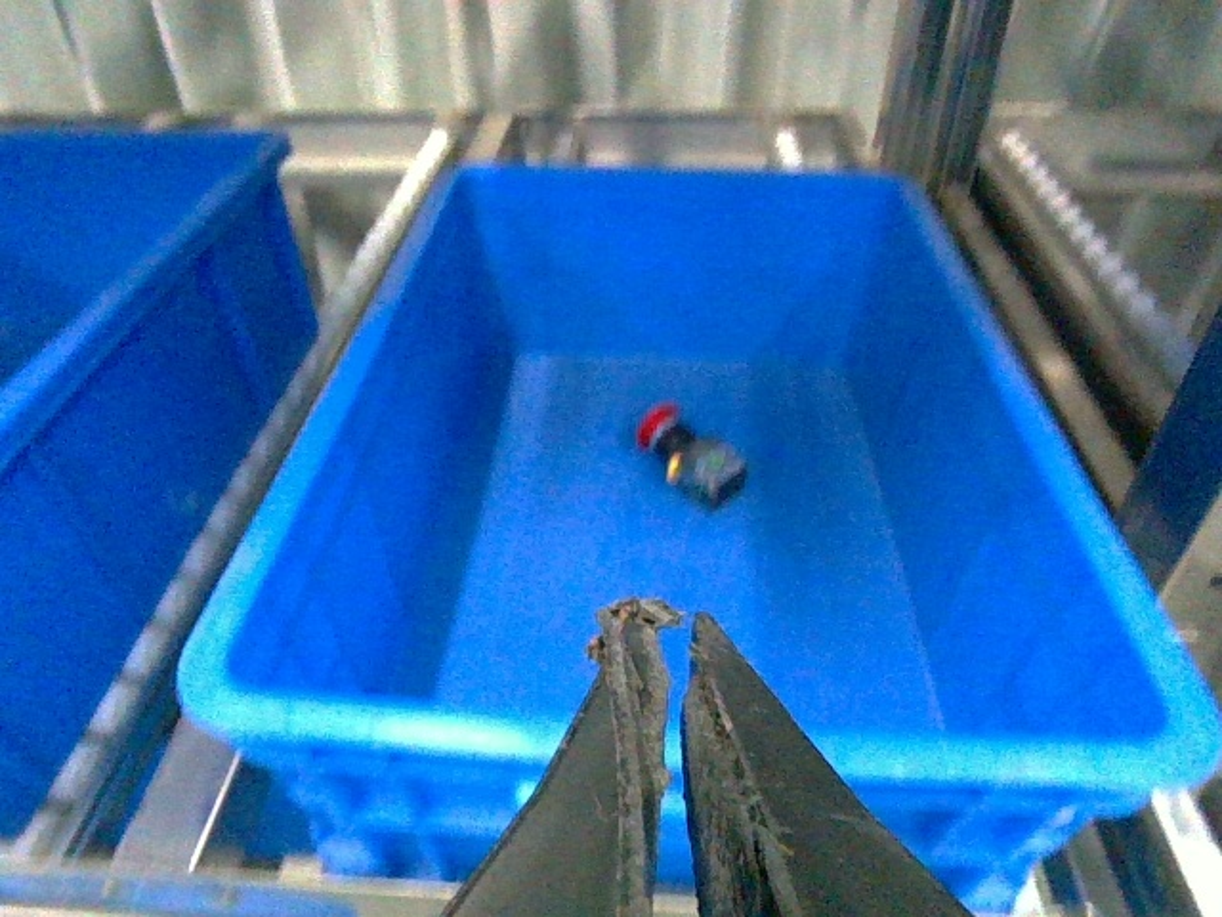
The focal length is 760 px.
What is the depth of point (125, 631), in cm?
46.4
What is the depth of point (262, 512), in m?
0.314
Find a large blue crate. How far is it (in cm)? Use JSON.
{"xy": [919, 568], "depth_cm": 48.0}
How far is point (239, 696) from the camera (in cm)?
25.4
